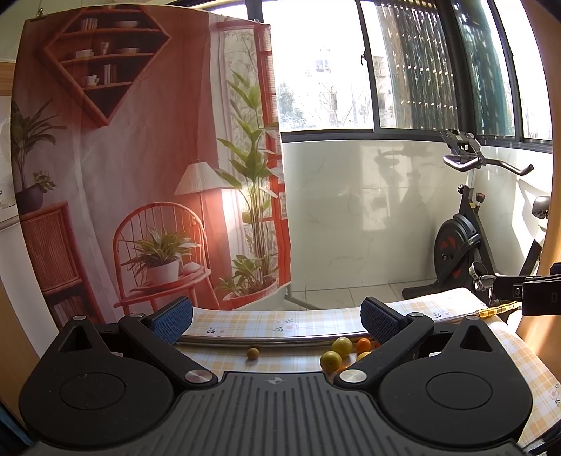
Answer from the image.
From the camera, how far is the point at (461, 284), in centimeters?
Roughly 118.0 cm from the viewpoint.
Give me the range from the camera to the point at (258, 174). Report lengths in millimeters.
1258 mm.
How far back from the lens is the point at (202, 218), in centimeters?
Roughly 109.8 cm.
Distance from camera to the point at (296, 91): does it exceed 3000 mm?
nope
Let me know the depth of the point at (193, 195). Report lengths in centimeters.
Roughly 105.0 cm.
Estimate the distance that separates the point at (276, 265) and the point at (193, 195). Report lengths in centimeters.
Roughly 60.9 cm.
